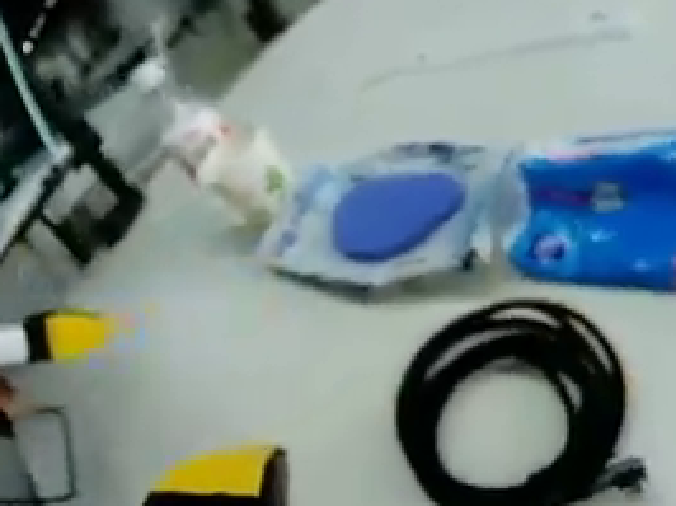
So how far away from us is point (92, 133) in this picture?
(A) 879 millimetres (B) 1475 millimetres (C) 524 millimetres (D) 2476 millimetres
(A)
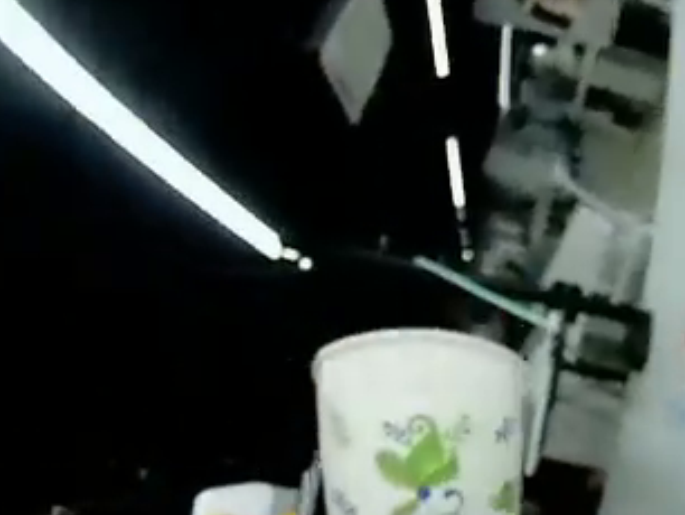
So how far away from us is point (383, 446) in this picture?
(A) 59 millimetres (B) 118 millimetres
(B)
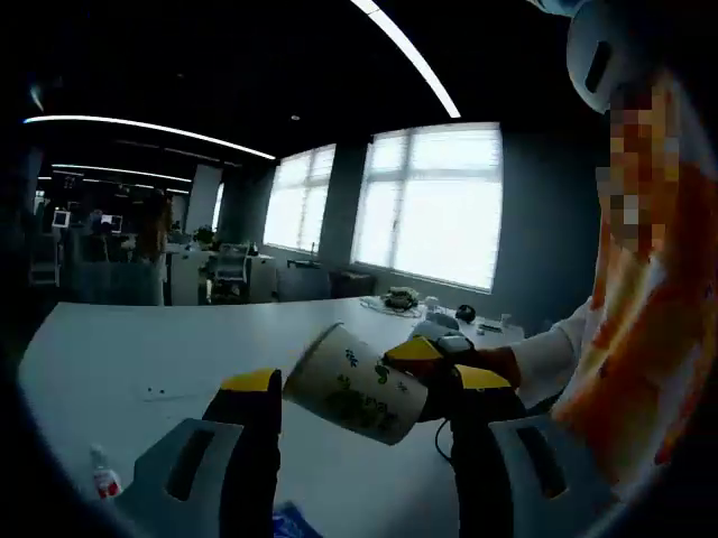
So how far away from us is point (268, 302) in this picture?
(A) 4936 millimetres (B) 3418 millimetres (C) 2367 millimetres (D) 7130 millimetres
(B)
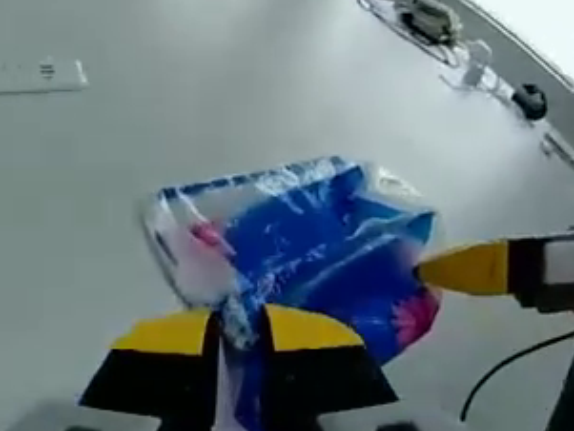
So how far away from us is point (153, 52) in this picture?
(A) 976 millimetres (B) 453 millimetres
(B)
